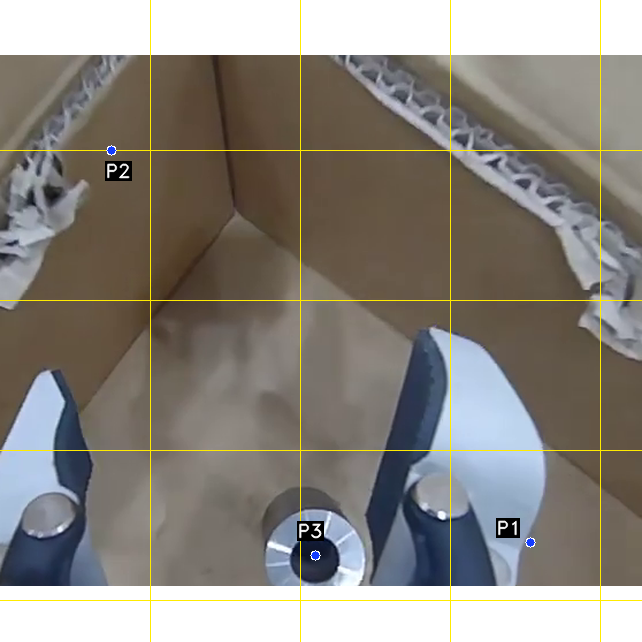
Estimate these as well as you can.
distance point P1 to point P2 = 24.4 centimetres.
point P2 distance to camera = 14.4 centimetres.
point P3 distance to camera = 21.2 centimetres.
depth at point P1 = 26.3 centimetres.
